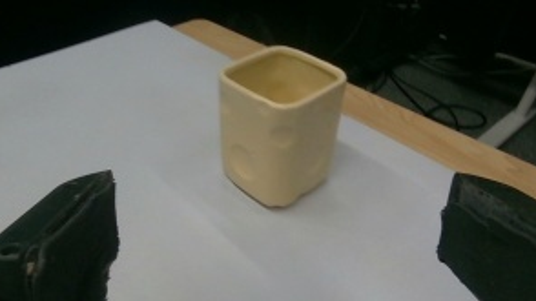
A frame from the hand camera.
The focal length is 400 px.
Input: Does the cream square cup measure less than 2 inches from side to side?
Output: no
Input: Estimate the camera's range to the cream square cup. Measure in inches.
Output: about 14.2 inches
